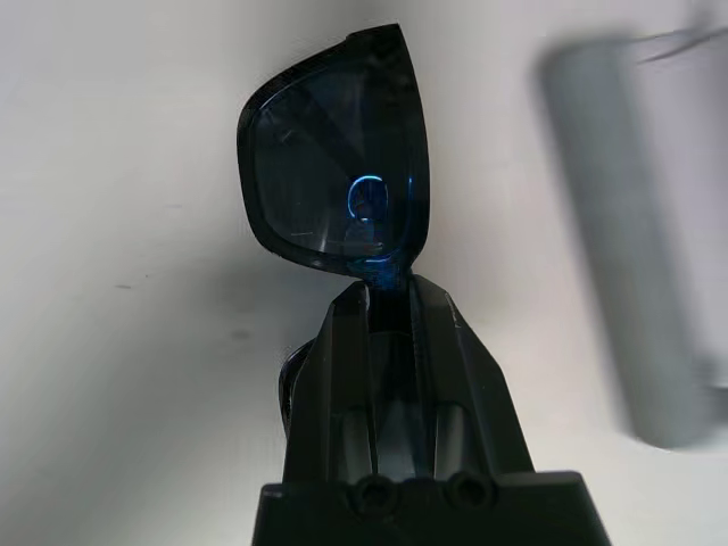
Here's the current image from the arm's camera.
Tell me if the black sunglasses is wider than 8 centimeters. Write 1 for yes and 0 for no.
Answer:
0
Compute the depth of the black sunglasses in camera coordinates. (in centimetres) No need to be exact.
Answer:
12 centimeters
